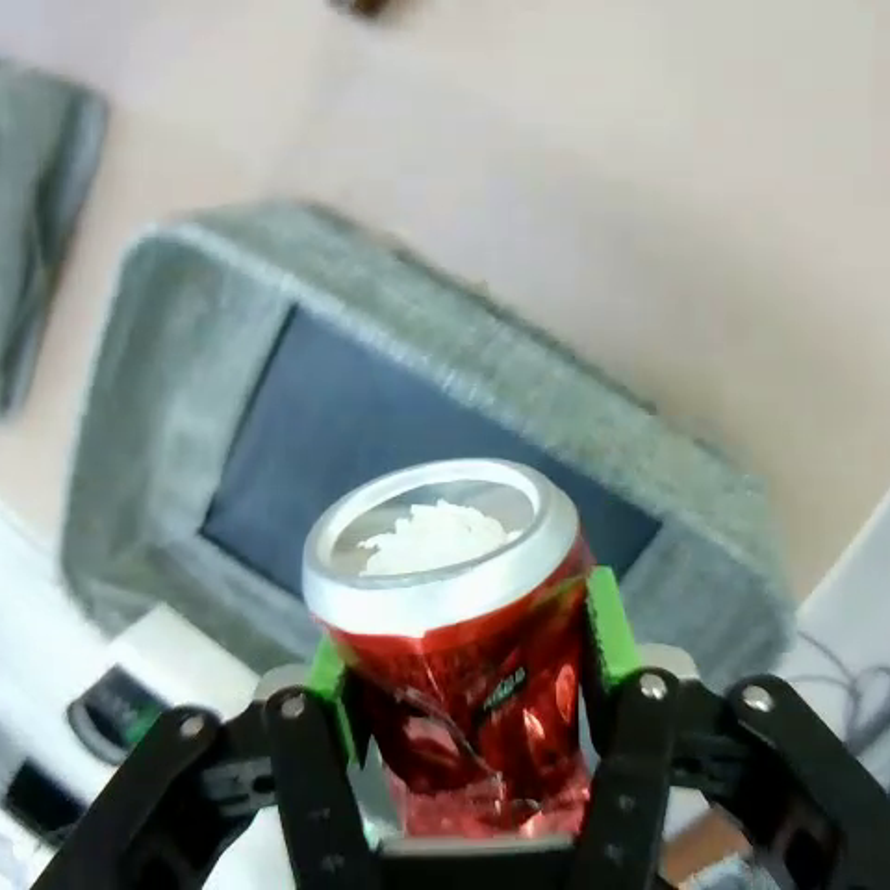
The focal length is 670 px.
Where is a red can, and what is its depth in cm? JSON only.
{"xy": [445, 573], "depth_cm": 10.7}
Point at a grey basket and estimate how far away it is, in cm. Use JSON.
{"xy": [17, 130], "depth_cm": 24.2}
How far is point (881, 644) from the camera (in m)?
1.09
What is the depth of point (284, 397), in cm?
31.9
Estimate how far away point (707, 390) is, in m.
0.28
